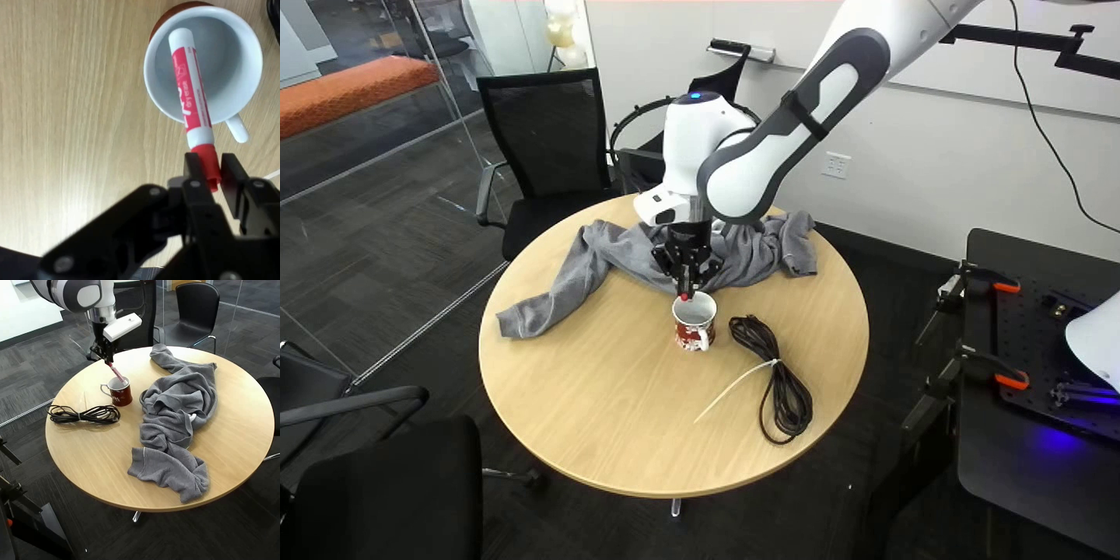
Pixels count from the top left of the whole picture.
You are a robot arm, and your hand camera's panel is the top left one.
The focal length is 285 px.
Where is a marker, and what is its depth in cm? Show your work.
Location: (193, 93)
Edges: (182, 112), (208, 108)
Size in the image = √((208 - 182)² + (112 - 108)²) = 26 px
True size ≈ 1.7 cm
Depth = focal length × true size / size in the image = 285 × 1.7 / 26 = 18.6 cm
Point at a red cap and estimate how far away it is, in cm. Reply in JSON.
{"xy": [205, 154], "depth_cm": 16.9}
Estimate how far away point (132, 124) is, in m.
0.351
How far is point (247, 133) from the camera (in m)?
0.255
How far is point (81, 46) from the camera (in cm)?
30.8
